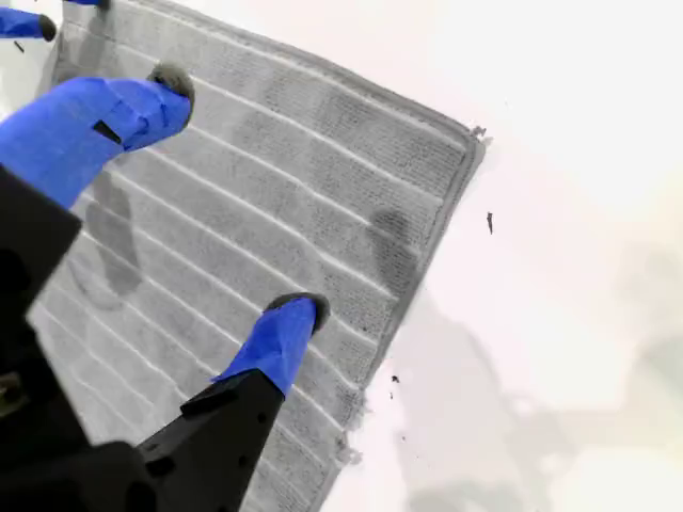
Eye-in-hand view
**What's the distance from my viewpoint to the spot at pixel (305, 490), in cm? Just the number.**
25.4

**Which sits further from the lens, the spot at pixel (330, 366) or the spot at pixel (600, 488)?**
spot at pixel (330, 366)

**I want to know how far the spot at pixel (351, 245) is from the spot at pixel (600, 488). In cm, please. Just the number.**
14.4

